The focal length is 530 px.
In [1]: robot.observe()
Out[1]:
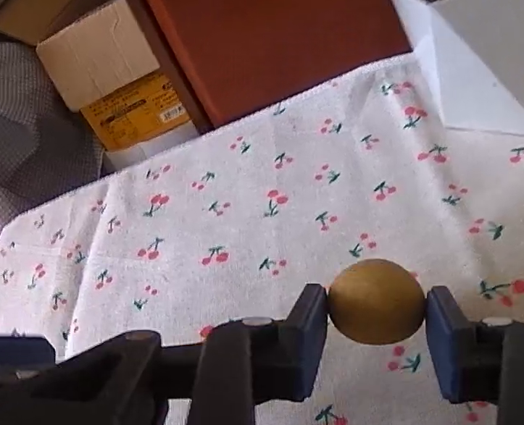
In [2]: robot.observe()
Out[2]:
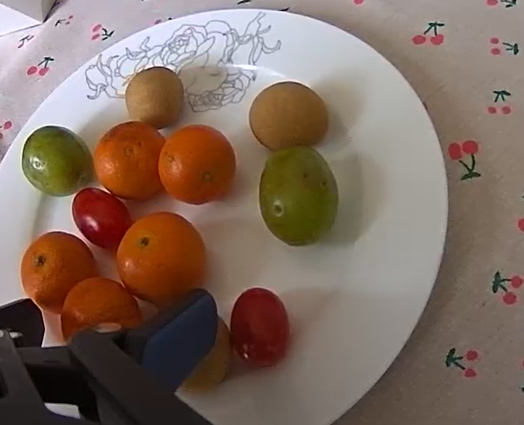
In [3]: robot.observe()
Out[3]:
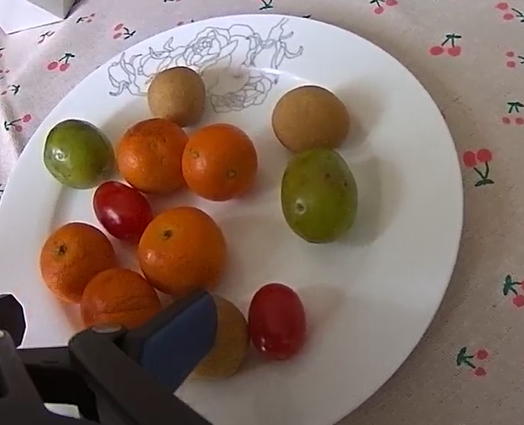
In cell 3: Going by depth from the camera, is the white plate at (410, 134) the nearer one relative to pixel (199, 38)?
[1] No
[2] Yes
[2]

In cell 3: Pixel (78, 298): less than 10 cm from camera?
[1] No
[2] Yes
[1]

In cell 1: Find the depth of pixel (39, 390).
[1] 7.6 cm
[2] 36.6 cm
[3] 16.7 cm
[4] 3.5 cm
[1]

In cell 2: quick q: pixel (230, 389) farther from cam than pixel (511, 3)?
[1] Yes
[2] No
[2]

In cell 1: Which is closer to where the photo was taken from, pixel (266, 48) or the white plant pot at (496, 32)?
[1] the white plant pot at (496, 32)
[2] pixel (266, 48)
[1]

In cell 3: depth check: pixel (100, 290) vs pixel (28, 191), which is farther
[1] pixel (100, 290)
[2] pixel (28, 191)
[2]

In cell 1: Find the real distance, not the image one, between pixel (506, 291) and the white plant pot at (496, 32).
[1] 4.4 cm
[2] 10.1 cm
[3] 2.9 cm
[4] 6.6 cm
[2]

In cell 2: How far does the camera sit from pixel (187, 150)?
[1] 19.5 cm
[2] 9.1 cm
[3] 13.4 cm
[1]

